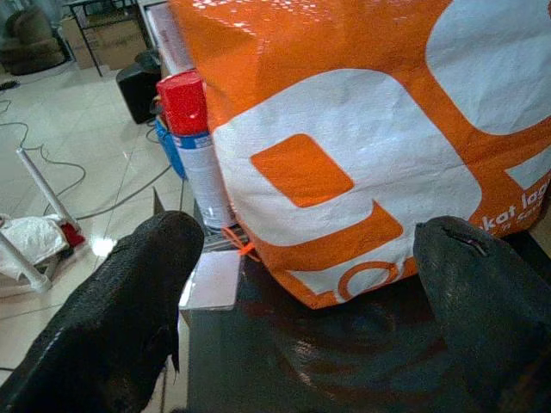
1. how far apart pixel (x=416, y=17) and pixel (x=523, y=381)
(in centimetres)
20.6 centimetres or so.
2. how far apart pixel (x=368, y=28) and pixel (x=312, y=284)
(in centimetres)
21.7 centimetres or so.
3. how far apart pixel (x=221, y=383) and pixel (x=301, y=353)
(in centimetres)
7.9 centimetres or so.
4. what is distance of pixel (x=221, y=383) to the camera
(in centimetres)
32.0 centimetres.
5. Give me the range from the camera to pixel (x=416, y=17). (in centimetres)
I'd say 20.4 centimetres.
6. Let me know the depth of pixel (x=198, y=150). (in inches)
14.8 inches.
